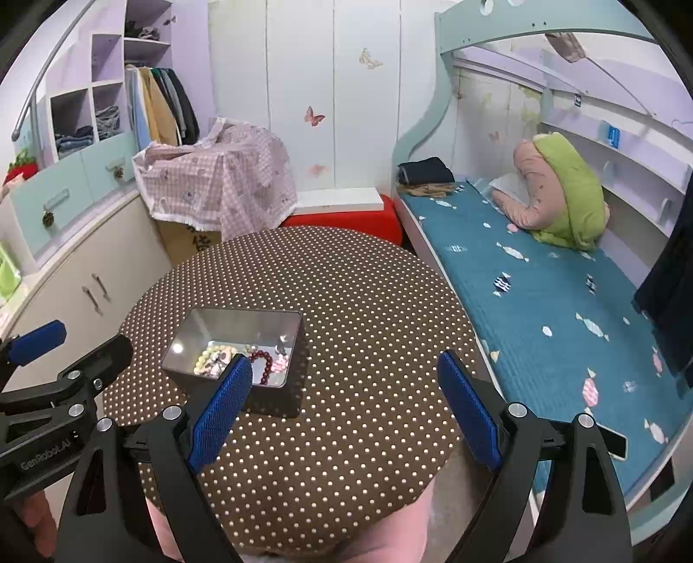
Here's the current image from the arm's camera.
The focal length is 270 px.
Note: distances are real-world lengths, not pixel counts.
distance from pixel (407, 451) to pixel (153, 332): 40 cm.
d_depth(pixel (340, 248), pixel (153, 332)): 16 cm.
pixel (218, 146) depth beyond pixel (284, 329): 81 cm.
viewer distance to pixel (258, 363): 31 cm.
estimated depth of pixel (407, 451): 22 cm.
